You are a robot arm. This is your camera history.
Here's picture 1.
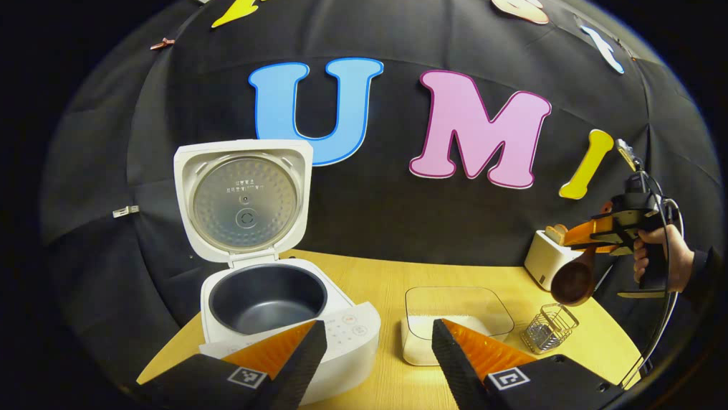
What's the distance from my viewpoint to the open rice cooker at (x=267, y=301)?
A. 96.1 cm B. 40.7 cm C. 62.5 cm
B
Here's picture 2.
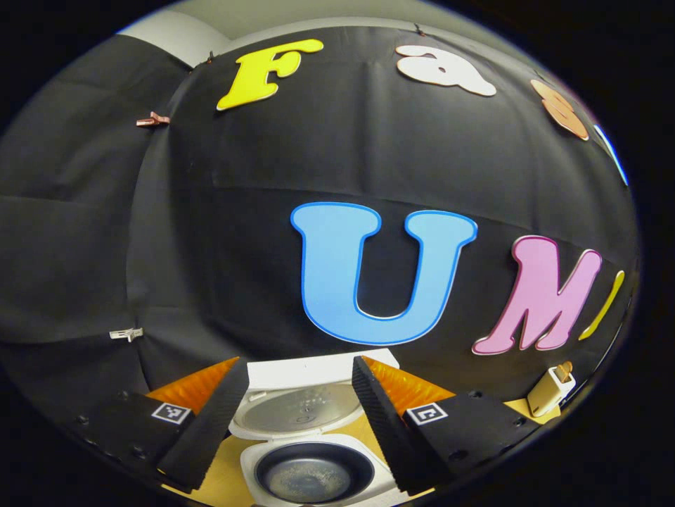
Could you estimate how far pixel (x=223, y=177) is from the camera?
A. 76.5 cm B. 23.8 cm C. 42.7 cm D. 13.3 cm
C
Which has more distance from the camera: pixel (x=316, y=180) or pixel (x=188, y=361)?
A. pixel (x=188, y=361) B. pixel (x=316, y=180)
A
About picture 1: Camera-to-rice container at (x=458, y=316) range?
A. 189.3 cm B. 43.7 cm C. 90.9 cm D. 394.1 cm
B
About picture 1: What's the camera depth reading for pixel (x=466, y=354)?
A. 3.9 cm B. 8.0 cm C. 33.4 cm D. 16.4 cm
B
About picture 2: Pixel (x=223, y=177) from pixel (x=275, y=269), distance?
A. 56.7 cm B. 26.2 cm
B
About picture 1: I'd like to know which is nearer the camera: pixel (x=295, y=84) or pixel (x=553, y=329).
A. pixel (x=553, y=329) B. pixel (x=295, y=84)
A
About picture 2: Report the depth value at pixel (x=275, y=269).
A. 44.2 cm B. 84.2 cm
A
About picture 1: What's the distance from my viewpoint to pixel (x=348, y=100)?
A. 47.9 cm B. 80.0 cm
A
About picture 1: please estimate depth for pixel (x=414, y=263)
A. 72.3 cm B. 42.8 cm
A
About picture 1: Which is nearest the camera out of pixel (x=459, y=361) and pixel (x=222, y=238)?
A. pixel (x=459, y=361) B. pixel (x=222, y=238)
A
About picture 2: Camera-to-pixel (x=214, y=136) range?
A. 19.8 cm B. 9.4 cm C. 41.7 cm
C
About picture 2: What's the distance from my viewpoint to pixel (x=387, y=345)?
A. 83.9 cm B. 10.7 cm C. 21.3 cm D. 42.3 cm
D
